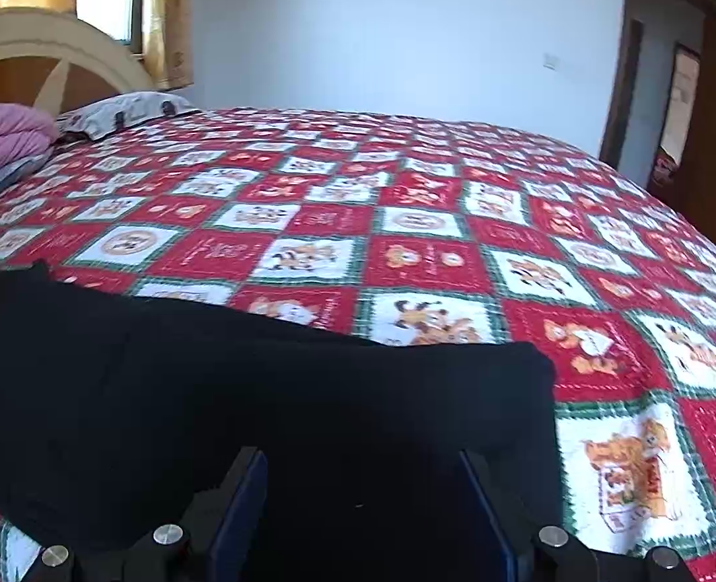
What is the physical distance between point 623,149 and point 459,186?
412.6 centimetres

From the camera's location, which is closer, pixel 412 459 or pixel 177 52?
pixel 412 459

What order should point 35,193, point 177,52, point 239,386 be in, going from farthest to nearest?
point 177,52, point 35,193, point 239,386

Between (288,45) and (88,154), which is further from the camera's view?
(288,45)

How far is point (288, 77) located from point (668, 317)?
246.7cm

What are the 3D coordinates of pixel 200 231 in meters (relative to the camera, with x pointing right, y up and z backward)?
(-0.152, 0.061, -0.371)

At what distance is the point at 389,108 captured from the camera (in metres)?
2.274

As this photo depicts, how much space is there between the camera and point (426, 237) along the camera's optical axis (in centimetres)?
36.6

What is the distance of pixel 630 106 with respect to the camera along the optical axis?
124.65 inches

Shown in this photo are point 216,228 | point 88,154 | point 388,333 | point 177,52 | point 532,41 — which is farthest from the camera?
point 532,41

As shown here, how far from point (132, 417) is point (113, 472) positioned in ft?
0.098

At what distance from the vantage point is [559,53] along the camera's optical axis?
1.935 m

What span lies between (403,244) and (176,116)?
135.4 cm

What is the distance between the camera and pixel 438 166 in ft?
2.083

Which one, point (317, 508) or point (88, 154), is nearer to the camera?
point (317, 508)

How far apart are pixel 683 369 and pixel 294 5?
8.496ft

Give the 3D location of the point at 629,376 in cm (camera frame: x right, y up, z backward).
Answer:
(15.9, -4.4, -19.5)

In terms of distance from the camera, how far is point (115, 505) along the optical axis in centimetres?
13.3

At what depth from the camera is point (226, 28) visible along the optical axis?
6.769 ft

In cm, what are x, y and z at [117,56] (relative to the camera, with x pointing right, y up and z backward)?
(-100.2, 104.9, -129.9)

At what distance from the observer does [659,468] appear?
13.2cm

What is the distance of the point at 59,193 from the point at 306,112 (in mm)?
1039

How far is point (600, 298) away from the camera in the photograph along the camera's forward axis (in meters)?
0.283
